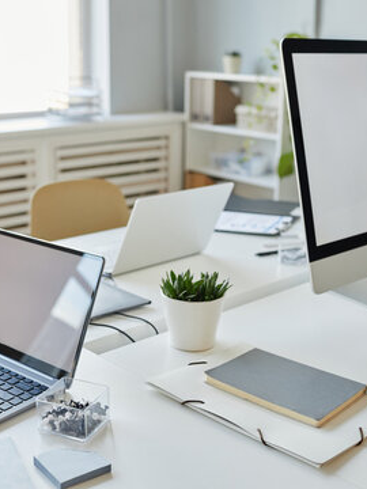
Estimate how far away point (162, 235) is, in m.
1.812
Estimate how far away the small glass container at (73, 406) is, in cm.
107.0
